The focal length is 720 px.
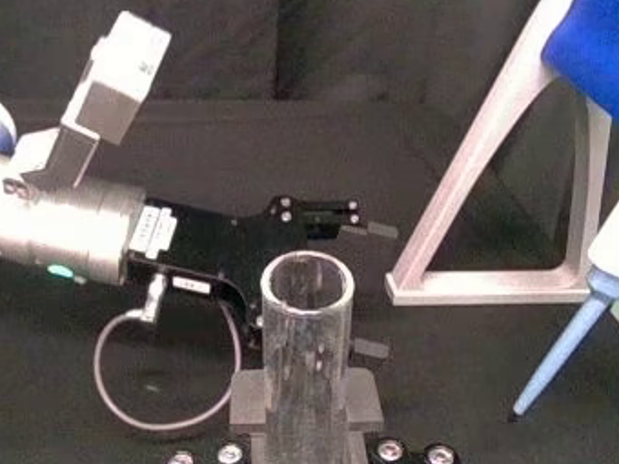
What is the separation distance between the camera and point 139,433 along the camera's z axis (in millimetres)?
431

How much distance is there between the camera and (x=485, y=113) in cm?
48.9

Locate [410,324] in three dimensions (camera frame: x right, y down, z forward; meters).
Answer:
(0.074, 0.068, 0.550)

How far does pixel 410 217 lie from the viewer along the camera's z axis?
66.4 centimetres

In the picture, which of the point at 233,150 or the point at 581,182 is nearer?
the point at 581,182

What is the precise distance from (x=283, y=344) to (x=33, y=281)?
0.441 metres

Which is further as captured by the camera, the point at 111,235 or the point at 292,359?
the point at 111,235

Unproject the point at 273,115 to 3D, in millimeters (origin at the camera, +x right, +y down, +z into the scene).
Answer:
(-40, -131, 797)

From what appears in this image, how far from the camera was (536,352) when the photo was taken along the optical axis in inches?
21.53

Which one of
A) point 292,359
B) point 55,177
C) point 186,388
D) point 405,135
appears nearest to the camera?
point 292,359

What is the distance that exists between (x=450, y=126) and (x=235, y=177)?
0.283 m

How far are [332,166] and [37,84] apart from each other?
1.131 feet

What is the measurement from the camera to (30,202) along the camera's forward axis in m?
0.371

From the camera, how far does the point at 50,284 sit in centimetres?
52.4

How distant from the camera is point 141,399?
1.479ft

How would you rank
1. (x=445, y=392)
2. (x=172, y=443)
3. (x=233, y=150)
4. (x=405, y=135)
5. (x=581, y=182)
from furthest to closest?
(x=405, y=135), (x=233, y=150), (x=581, y=182), (x=445, y=392), (x=172, y=443)

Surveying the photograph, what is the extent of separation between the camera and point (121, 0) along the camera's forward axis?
0.724 meters

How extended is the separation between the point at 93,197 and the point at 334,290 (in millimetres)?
274

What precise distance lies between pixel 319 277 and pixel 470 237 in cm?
53.1

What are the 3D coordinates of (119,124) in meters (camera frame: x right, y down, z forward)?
(-0.080, -0.045, 0.294)

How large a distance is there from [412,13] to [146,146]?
338 millimetres

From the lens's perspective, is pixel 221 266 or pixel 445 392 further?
pixel 445 392

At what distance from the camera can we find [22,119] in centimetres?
73.7
